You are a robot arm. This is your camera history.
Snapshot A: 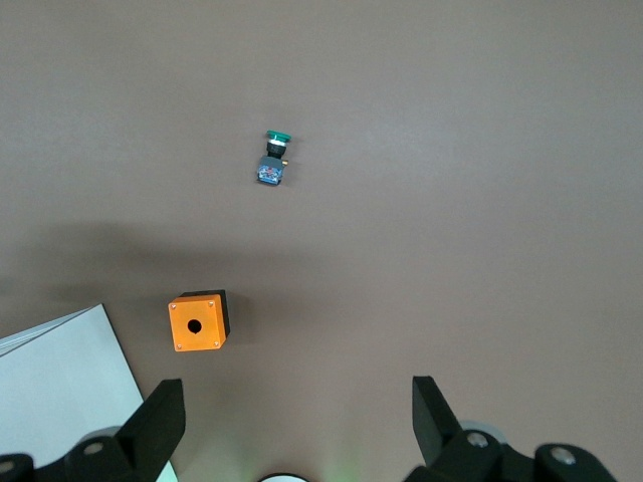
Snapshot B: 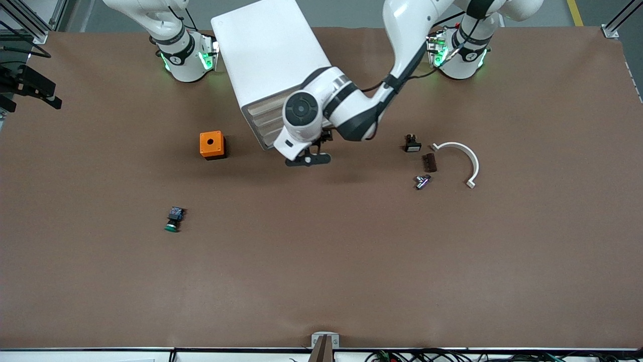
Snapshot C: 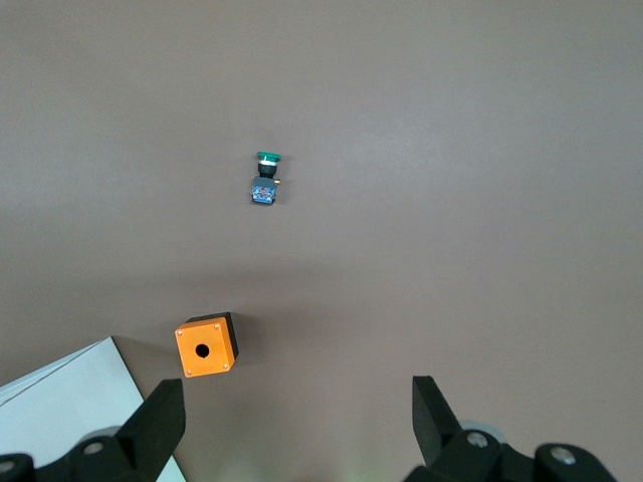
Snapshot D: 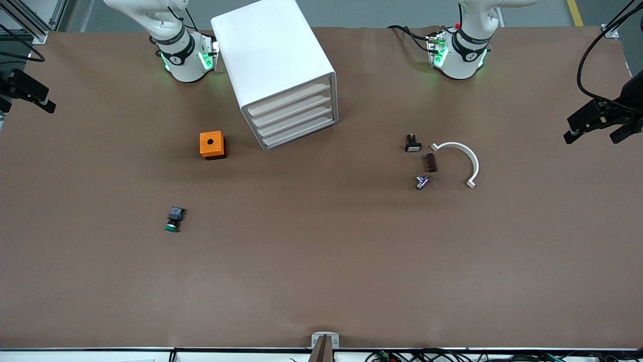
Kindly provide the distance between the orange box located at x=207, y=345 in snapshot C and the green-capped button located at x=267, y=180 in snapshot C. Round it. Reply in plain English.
I get 27 centimetres.
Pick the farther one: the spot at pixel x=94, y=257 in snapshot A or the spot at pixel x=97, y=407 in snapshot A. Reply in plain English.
The spot at pixel x=94, y=257 in snapshot A, I'd say.
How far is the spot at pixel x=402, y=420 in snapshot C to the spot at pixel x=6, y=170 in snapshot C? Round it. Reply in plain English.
Best guess: 79 centimetres.
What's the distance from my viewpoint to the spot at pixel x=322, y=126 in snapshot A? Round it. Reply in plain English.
61 centimetres.
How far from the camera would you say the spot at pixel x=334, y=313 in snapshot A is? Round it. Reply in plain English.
The depth is 65 centimetres.
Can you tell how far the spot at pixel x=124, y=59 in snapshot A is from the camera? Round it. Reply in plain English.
59 centimetres, roughly.
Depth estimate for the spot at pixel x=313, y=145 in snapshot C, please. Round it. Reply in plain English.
62 centimetres or so.
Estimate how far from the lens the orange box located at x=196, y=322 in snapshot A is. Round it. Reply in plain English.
It's about 60 centimetres away.
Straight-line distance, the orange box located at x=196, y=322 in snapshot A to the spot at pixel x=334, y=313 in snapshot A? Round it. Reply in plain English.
Just about 22 centimetres.
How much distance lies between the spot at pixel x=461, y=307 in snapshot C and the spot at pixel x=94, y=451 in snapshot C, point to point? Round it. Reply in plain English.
It's about 62 centimetres.
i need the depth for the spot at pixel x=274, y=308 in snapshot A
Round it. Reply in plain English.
The depth is 65 centimetres.
